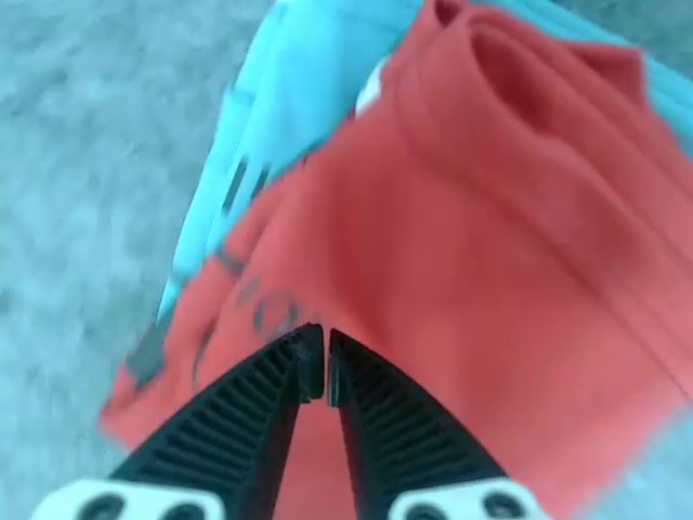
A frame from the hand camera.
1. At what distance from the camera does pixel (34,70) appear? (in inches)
5.6 in
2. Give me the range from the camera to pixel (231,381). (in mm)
105 mm
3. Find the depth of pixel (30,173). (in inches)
6.0 in
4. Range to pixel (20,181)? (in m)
0.154 m
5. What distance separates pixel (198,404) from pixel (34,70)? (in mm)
111 mm
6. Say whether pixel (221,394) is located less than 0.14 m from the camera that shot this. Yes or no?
Yes
